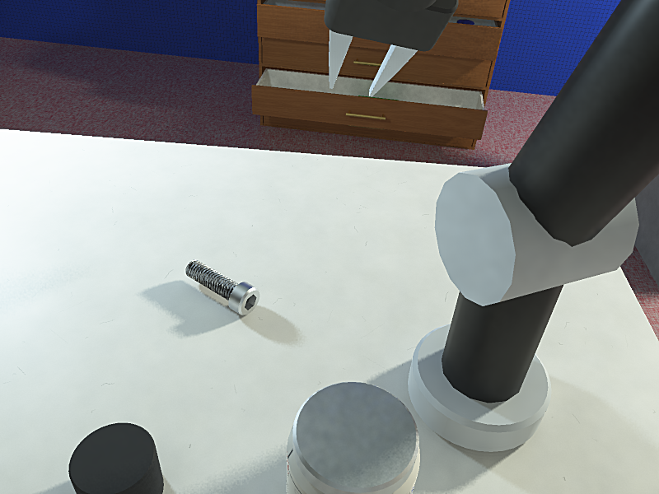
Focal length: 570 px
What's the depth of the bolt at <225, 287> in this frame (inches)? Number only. 22.5
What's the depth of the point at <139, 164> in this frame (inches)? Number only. 30.9
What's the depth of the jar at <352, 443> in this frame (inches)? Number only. 13.9
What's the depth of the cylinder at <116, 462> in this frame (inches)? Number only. 15.5
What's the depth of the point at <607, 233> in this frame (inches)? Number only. 14.2
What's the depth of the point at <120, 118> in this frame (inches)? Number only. 94.5
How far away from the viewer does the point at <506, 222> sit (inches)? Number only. 13.4
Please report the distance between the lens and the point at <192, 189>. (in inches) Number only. 29.3
